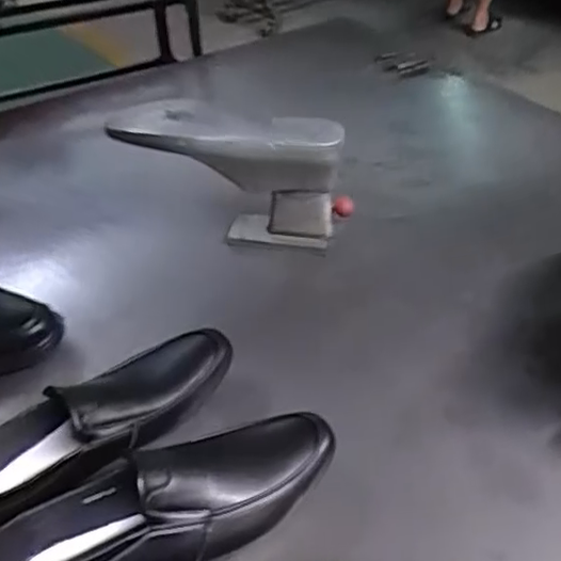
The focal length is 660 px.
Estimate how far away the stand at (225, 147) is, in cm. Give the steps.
Endpoints: (105, 129), (340, 164)
Physical span: about 32.1 cm
Apparent span = sqrt((340 - 105)^2 + (164 - 129)^2) = 238 px
Depth = focal length * physical span / apparent span = 660 * 32.1 / 238 = 89.0 cm
